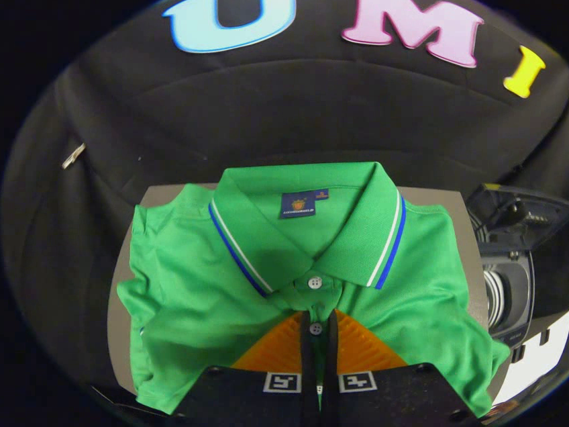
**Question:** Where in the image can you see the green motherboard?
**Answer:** I don't see any green motherboard in this image.

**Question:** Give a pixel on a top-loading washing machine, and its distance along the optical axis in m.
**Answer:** I can't answer that: there isn't a top-loading washing machine in the photo.

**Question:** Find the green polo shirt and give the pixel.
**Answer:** <202, 286>

